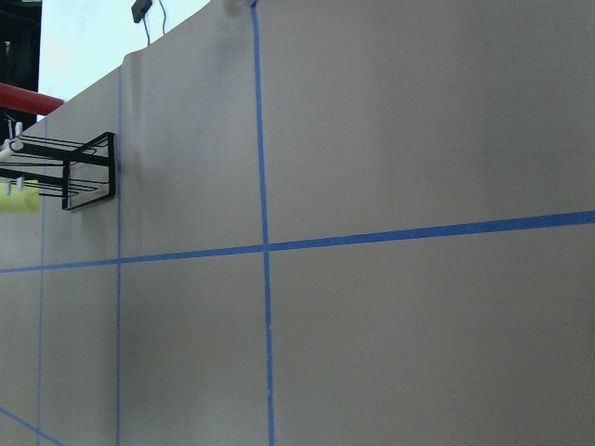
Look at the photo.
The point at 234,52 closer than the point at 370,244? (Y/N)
N
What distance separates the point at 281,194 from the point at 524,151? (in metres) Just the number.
0.288
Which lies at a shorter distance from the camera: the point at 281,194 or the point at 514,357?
point at 514,357
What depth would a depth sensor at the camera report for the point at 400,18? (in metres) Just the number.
0.459
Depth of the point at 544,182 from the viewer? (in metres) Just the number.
0.359
